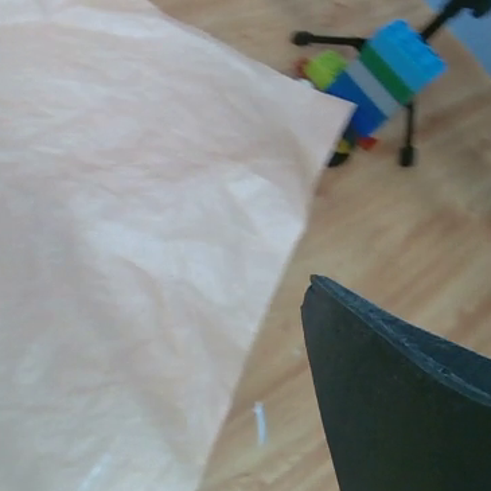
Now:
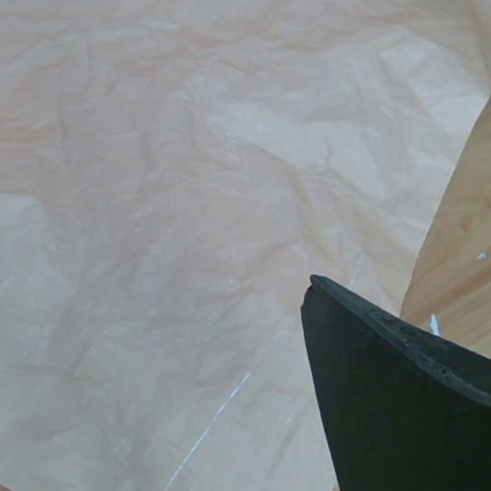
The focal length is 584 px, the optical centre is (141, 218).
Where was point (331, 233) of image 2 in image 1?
[181, 333]
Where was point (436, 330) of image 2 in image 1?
[260, 414]
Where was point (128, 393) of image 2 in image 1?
[5, 475]
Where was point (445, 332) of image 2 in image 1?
[267, 417]
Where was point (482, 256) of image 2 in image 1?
[297, 352]
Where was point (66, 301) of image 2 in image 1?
out of view
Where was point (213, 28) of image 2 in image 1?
[92, 156]
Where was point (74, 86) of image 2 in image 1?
out of view
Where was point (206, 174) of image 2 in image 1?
[80, 282]
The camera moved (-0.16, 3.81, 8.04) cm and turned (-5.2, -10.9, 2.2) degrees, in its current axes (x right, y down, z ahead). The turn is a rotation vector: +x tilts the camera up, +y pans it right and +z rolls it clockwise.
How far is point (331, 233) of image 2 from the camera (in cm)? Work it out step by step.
Same point in image 1: (181, 333)
Lens distortion: small
Without the rotation = (181, 333) rotated by (5.2, 10.9, -2.2) degrees = (298, 278)
Shift in y = 278 - 233 = 45 px
Pixels from centre = 278 - 218 = 60 px
Depth = (focal length · move down - pixels from centre · move ahead) / shift = (584 · 3.81 - 60 · 8.04) / 45 = (2225.04 - 482.4) / 45 = 1742.64 / 45 = 38.7 cm
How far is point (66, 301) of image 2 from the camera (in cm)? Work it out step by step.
Same point in image 1: out of view, so can't triangulate
Estimated depth ≈ 35.5 cm
